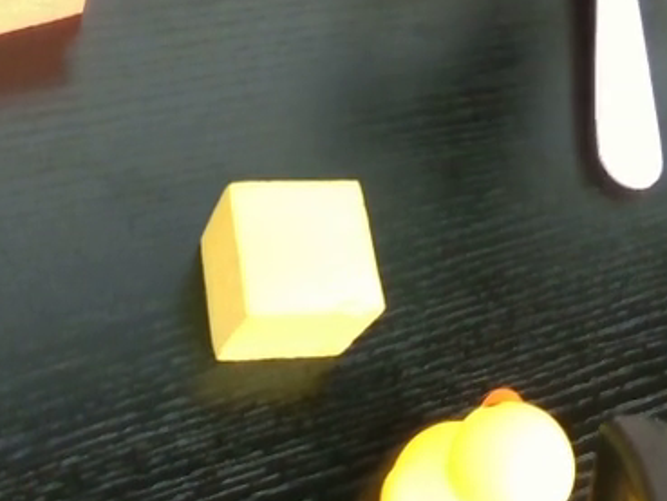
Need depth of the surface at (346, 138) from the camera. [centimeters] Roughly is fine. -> 35
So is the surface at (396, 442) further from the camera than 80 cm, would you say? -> no
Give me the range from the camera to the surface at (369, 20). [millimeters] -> 370
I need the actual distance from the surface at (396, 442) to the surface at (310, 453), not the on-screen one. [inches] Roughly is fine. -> 1
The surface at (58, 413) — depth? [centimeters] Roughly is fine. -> 28
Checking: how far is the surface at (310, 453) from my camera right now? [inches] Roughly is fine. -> 12
